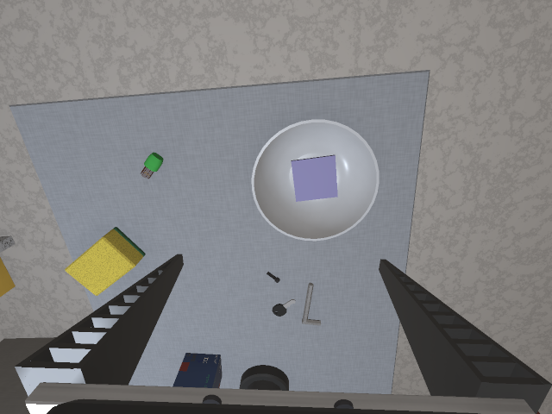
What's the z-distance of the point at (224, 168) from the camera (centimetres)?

approximately 37.0 centimetres

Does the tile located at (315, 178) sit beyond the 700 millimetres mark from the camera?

nope

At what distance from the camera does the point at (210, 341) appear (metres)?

approximately 0.489 metres

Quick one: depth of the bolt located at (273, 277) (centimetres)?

approximately 42.6 centimetres

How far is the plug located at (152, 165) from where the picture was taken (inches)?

approximately 14.1 inches

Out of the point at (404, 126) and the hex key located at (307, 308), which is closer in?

the point at (404, 126)

